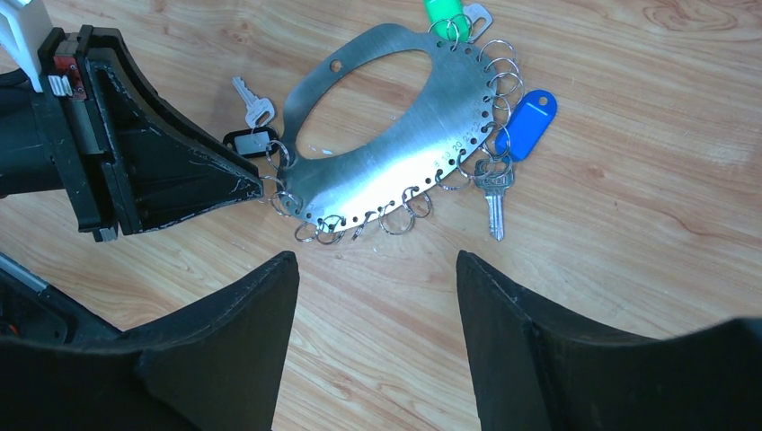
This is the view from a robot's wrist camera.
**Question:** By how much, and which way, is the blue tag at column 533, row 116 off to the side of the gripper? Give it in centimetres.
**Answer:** Right by 10.1 cm.

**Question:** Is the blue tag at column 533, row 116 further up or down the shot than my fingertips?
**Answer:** Up.

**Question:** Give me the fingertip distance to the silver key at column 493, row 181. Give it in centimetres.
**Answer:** Approximately 13.1 cm.

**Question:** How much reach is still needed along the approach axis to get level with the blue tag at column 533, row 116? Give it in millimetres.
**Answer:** Approximately 115 mm.

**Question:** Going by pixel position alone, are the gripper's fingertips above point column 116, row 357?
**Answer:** Yes.

